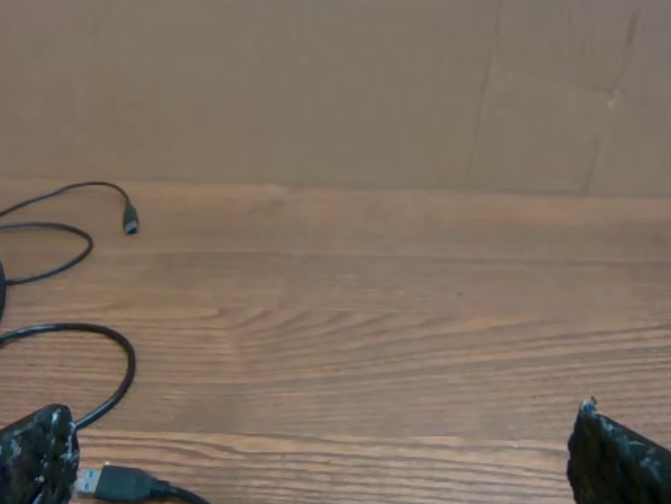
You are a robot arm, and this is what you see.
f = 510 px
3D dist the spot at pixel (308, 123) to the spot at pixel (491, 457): 41.7 cm
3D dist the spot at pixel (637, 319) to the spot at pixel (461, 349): 15.4 cm
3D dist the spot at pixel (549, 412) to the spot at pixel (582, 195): 38.2 cm
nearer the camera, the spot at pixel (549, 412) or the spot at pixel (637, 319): the spot at pixel (549, 412)
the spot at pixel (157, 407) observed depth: 31.3 cm
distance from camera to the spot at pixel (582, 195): 62.0 cm
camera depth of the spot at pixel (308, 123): 58.7 cm
